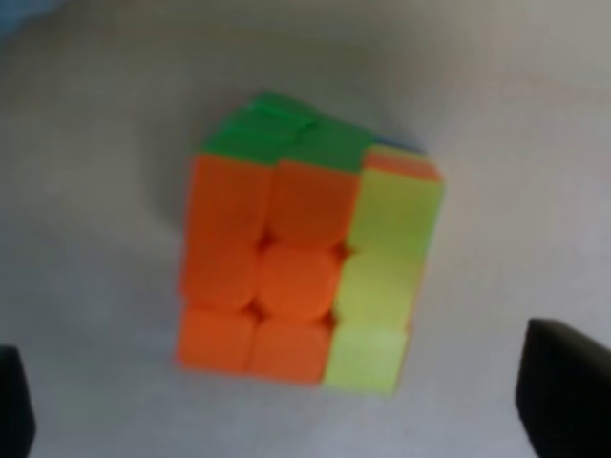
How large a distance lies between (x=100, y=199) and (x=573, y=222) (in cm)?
15.0

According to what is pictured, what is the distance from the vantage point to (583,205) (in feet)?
0.60

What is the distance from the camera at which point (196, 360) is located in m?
0.14

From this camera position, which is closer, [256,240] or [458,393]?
[256,240]

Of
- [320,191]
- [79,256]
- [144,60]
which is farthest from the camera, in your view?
[79,256]

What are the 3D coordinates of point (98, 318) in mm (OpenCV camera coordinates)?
(-74, 27, 206)

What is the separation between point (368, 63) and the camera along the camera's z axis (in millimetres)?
170

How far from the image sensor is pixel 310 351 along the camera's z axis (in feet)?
0.46

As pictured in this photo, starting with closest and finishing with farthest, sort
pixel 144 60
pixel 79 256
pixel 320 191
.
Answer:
pixel 320 191, pixel 144 60, pixel 79 256

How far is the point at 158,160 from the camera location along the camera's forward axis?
0.18 metres

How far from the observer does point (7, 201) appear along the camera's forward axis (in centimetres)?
19.2

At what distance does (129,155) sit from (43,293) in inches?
2.37

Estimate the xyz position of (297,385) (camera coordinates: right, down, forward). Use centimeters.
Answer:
(-0.5, 5.2, 21.1)

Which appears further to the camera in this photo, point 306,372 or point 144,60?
point 144,60

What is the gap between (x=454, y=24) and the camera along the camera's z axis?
16.5 centimetres

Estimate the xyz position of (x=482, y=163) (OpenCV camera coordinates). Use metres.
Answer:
(0.052, -0.024, 0.179)

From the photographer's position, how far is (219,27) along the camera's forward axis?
0.17m

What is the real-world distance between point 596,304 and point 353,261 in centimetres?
10.5

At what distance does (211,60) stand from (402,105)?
5.8 centimetres

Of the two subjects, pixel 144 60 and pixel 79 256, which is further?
pixel 79 256

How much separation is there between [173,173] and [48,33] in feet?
0.17

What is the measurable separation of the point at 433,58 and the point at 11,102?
12.7cm

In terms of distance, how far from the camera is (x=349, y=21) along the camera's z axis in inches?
6.56
